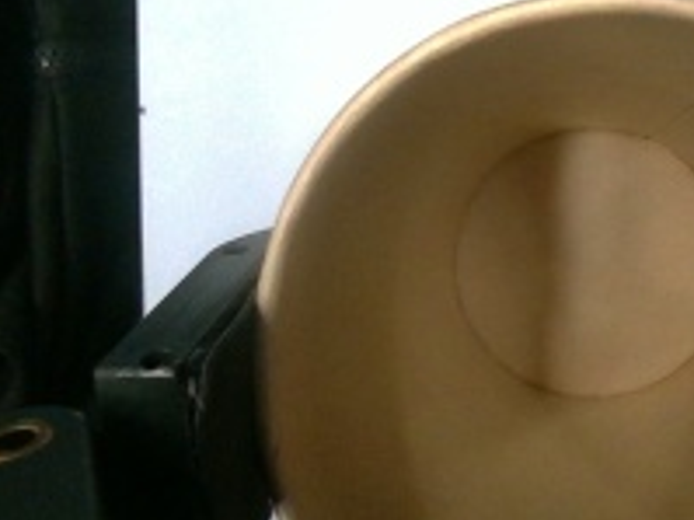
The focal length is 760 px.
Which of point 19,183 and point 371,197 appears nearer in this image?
point 371,197

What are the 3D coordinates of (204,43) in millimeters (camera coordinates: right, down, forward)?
(-51, -80, 291)

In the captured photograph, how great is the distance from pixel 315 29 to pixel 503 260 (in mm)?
168

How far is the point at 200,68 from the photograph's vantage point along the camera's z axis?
293mm

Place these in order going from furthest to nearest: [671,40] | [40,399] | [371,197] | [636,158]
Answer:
[40,399], [636,158], [371,197], [671,40]

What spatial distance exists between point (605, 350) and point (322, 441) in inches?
2.99

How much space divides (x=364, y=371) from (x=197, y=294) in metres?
0.022

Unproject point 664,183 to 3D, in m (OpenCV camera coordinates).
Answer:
(0.053, -0.013, 0.120)

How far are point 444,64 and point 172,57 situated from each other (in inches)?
9.78

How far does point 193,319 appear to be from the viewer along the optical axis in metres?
0.075

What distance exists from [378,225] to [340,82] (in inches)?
7.95

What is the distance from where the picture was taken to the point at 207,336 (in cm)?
7.1

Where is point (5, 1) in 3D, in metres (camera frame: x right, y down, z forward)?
(-0.115, -0.089, 0.281)

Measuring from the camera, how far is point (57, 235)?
31.1cm

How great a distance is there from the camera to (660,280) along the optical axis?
12.8cm

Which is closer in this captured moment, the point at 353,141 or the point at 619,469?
the point at 353,141

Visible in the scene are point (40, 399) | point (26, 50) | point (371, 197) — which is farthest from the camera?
point (40, 399)

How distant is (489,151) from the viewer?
111 mm

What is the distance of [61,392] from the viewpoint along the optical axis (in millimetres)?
332

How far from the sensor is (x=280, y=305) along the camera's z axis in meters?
0.073

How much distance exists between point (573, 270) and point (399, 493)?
0.066 m

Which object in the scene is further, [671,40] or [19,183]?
[19,183]

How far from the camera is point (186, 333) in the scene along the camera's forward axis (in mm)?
73
